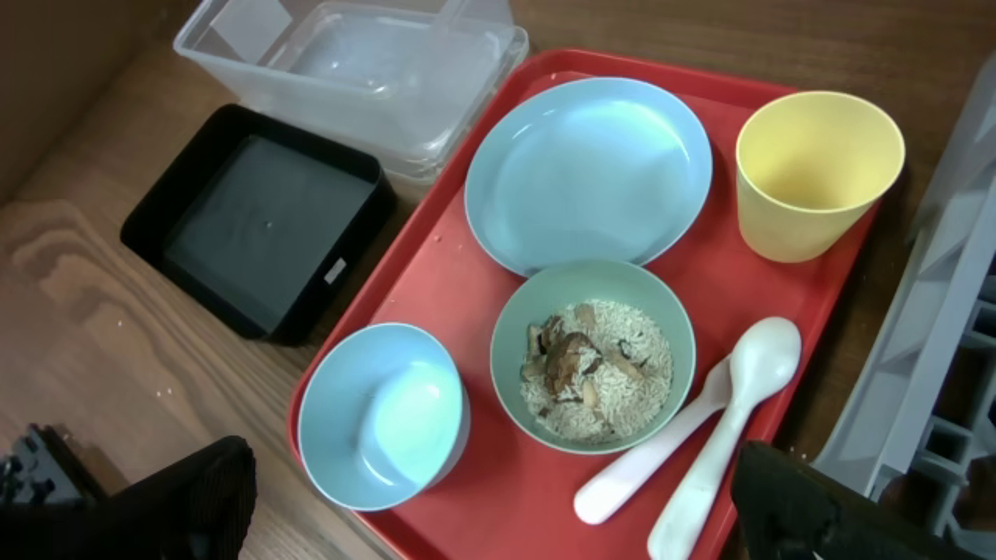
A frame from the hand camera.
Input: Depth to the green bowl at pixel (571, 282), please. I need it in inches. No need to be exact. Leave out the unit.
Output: 13
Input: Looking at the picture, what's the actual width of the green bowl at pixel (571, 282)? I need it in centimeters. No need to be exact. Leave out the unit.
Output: 12
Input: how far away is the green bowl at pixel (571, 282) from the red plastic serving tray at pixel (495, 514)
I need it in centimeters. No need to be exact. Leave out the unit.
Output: 16
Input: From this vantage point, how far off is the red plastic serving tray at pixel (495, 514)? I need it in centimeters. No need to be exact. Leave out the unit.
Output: 32
